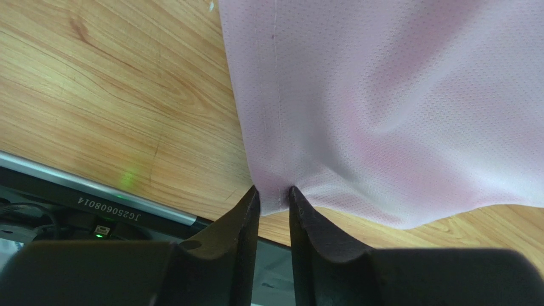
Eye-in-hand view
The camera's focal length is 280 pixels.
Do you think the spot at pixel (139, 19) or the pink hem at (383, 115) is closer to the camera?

spot at pixel (139, 19)

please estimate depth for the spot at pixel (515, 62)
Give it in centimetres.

10

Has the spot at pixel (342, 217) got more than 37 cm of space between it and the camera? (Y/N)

N

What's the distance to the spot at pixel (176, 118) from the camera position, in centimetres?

12

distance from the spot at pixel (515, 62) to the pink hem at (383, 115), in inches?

2

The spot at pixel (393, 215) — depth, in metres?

0.16

